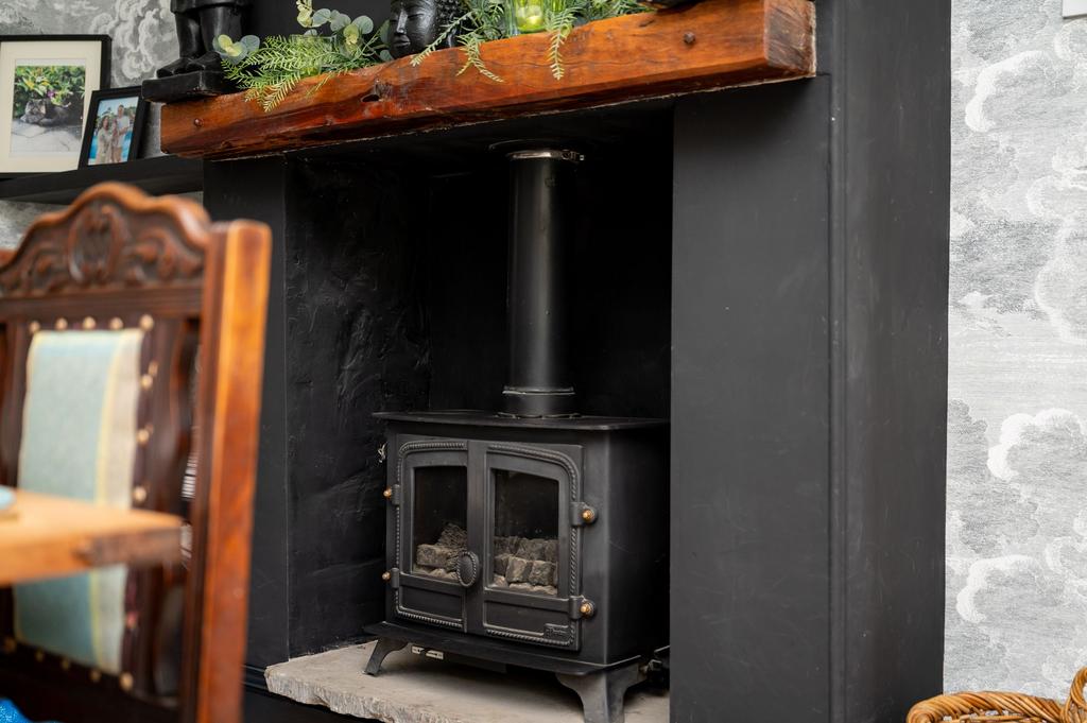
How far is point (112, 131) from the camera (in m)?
4.141
